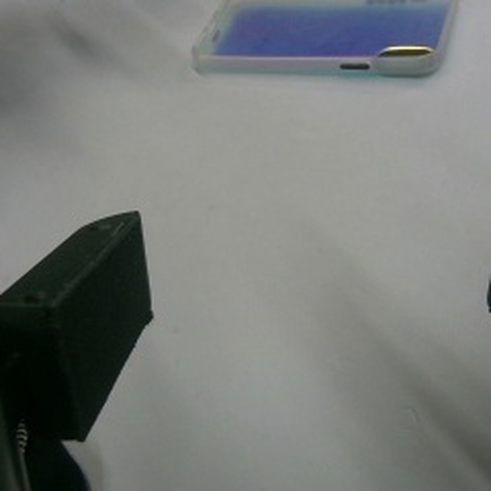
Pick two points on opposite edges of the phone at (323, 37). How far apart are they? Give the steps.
True span ≈ 15.3 cm
Opposite edges: (199, 37), (447, 37)
Span in pixels = 447 - 199 = 248 px
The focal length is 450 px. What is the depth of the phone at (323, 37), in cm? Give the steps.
Depth = focal length * true span / span in pixels = 450 * 15.3 / 248 = 27.8 cm
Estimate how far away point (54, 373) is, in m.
0.068
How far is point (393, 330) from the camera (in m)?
0.157
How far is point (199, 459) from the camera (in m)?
0.149
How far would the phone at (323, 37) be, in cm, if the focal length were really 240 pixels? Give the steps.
Depth = focal length * true span / span in pixels = 240 * 15.3 / 248 = 14.8 cm
